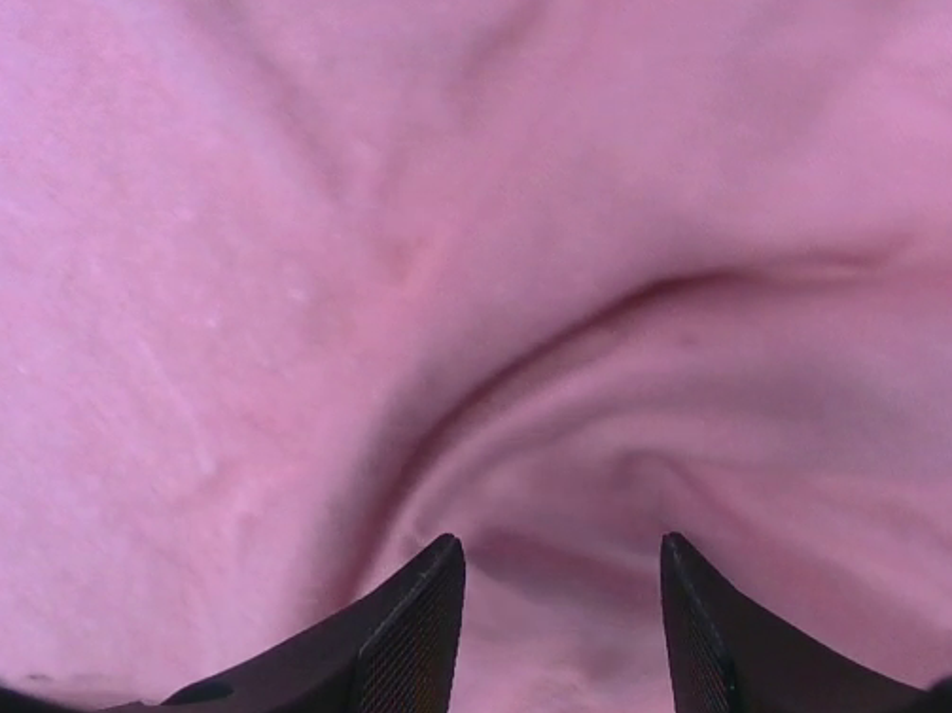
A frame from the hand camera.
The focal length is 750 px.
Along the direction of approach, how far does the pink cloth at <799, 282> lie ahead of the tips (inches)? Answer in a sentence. The remaining forward travel before the fingers are even with the pink cloth at <799, 282> is 1.4 in.
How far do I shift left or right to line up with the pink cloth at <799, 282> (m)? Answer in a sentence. To line the gripper up with the pink cloth at <799, 282>, it needs to move 0.047 m to the right.
